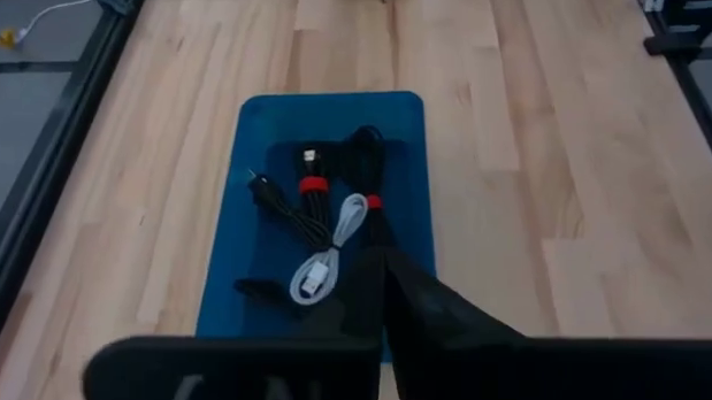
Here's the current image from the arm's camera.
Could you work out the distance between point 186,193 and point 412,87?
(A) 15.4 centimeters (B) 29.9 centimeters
(B)
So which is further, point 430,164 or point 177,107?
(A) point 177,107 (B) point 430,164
(A)
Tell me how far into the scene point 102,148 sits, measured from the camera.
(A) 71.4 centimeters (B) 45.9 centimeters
(B)
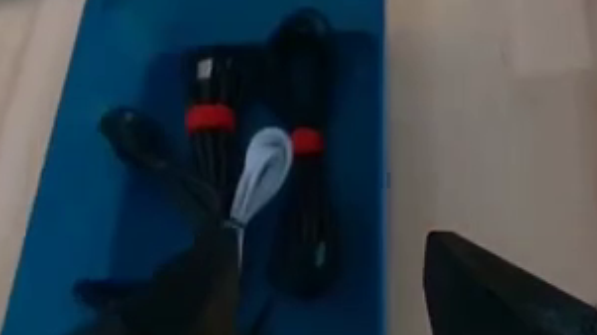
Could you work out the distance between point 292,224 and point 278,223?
1.4 centimeters
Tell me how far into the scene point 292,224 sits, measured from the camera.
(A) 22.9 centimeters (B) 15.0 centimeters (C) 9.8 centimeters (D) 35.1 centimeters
(D)
